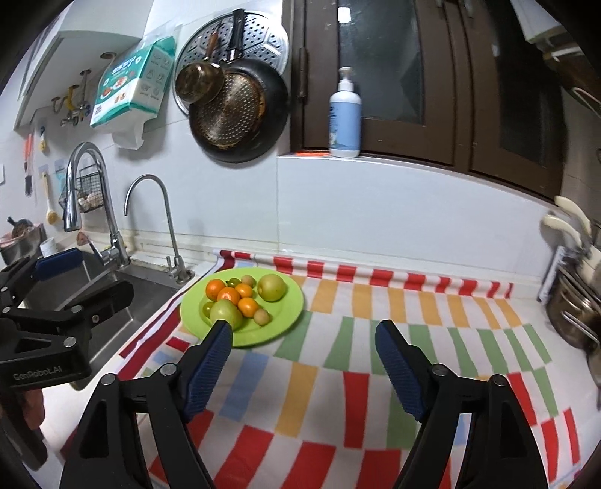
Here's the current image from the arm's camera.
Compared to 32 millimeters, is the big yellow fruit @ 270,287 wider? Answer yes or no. Yes.
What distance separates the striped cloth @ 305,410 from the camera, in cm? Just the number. 23.1
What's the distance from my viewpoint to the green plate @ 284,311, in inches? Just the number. 14.8
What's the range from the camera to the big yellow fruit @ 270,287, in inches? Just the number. 15.4
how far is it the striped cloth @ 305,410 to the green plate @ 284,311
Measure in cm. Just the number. 17.4
